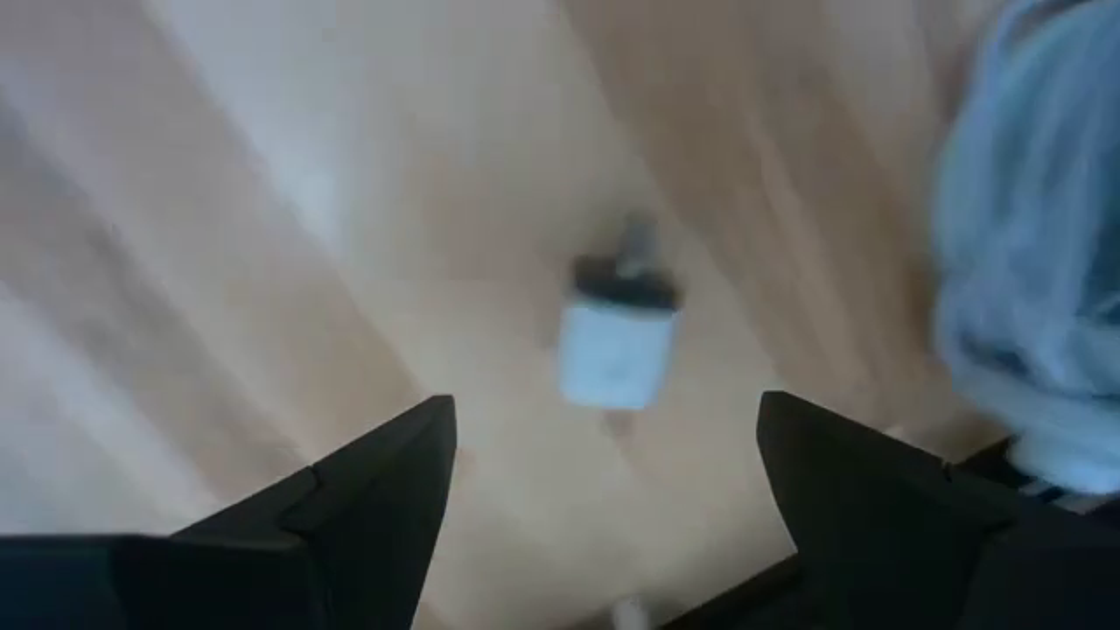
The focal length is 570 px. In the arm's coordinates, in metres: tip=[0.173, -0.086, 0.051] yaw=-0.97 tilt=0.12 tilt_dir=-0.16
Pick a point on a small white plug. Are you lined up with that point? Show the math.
Small white plug: at (615, 342)
Where the gripper would land: (589, 351)
Gap right in the image ≈ 0.007 m
Gap up in the image ≈ 0.003 m
Image right, in the arm's axes = (cos(yaw), sin(yaw)) = (cos(-0.97), sin(-0.97)) = (0.565, -0.825)
Image up, in the arm's axes = (-sin(yaw), cos(yaw)) = (0.825, 0.565)
Move = gap right * image right + gap up * image up = 0.007 * (0.565, -0.825) + 0.003 * (0.825, 0.565) = (0.006, -0.004) m
Target = tip + move = (0.173, -0.086) + (0.006, -0.004) = (0.179, -0.090) m
Length of the move = sqrt(0.006^2 + (-0.004)^2) = 0.007 m
Lined up (within 0.02 m)? 0.007 < 0.02, so yes
